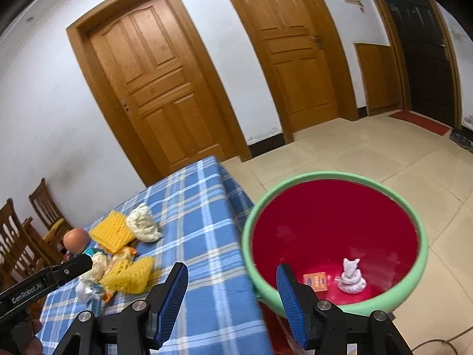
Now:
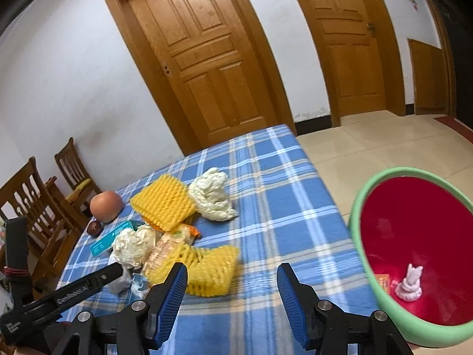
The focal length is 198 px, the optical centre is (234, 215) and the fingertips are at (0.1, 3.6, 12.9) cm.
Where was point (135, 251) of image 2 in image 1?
[92, 269]
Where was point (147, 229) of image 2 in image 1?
[101, 254]
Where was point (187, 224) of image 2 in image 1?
[128, 246]
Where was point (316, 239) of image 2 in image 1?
[209, 246]
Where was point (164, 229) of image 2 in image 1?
[113, 251]
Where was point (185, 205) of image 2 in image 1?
[127, 233]
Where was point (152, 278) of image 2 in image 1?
[104, 285]
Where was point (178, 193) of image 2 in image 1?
[123, 225]
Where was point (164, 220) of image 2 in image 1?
[112, 245]
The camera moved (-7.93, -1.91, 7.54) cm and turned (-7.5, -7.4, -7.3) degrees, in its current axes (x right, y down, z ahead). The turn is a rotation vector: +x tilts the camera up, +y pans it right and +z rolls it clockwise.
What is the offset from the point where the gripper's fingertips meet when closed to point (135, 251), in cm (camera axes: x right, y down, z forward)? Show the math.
Match in image 1: (92, 269)
Lens distortion: too large to triangulate
Depth ≈ 20.2 cm
Right of the camera ≈ -11.1 cm
Down from the camera ≈ 4.0 cm
Offset = (right, down, depth) − fingertips = (-11.1, 4.0, 20.2) − (0.1, 3.6, 12.9) = (-11.2, 0.4, 7.3) cm
Would closing now pinch that exact spot? no
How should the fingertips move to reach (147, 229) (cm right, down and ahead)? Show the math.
Match in image 1: (101, 254)
Lens distortion: too large to triangulate
Depth ≈ 22.9 cm
Right of the camera ≈ -10.7 cm
Down from the camera ≈ 1.7 cm
Offset = (right, down, depth) − fingertips = (-10.7, 1.7, 22.9) − (0.1, 3.6, 12.9) = (-10.8, -1.9, 10.0) cm
Would closing now pinch that exact spot? no
